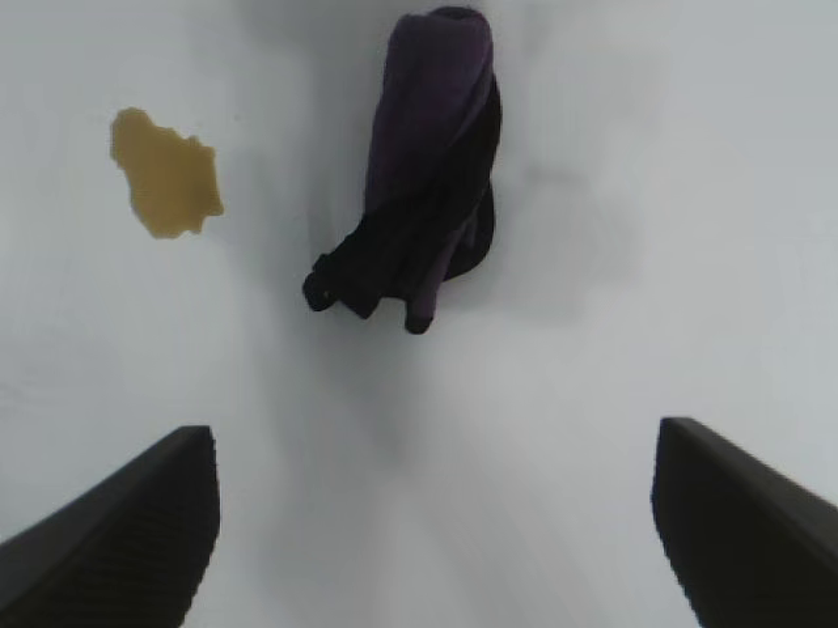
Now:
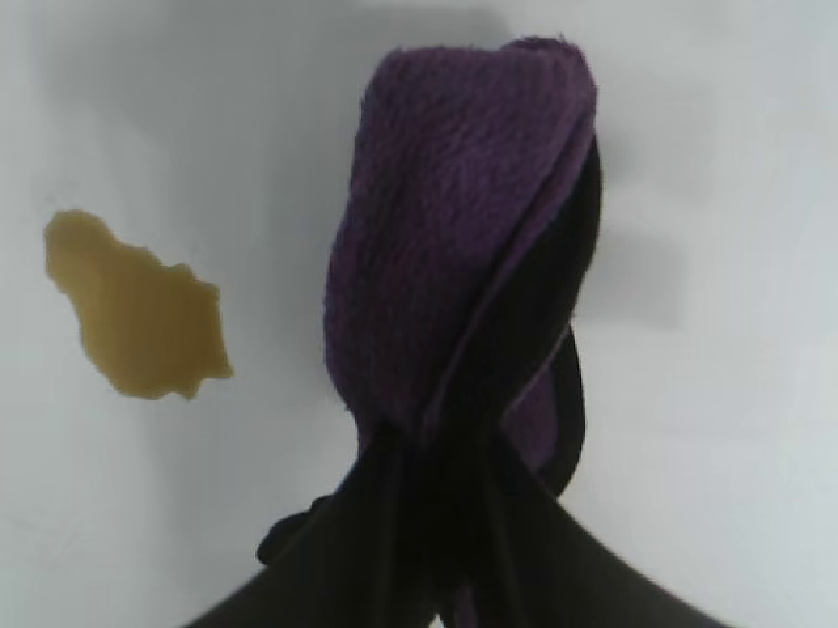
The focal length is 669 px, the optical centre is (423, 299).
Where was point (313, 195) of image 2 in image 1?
[271, 79]
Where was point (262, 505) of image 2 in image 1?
[243, 307]
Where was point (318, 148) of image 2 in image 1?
[274, 47]
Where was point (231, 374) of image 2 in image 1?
[222, 211]
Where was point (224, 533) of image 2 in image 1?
[219, 332]
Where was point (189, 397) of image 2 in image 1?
[195, 232]
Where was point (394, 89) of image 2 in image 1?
moved
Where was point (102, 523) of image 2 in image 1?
[141, 337]
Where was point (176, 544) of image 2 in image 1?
[188, 346]
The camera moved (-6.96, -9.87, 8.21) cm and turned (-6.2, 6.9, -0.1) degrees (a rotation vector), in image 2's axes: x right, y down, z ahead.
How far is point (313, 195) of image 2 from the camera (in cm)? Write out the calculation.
Same point in image 1: (271, 79)
Lens distortion: small
Corrected for the turn = (271, 79) rotated by (6.2, -6.9, 0.1) degrees = (175, -15)
Disparity in y = -15 - 195 = -210 px
Pixels from centre = -15 - 299 = -314 px
Depth = (focal length * move down - pixels from centre * move ahead) / disparity = (669 * (-9.87) - (-314) * 8.21) / (-210) = (-6603.03 - (-2577.94)) / (-210) = -4025.09 / (-210) = 19.2 cm
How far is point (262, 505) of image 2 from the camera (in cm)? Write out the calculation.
Same point in image 1: (243, 307)
Lens distortion: small
Corrected for the turn = (243, 307) rotated by (6.2, -6.9, 0.1) degrees = (152, 233)
Disparity in y = 233 - 505 = -272 px
Pixels from centre = 233 - 299 = -66 px
Depth = (focal length * move down - pixels from centre * move ahead) / disparity = (669 * (-9.87) - (-66) * 8.21) / (-272) = (-6603.03 - (-541.86)) / (-272) = -6061.17 / (-272) = 22.3 cm
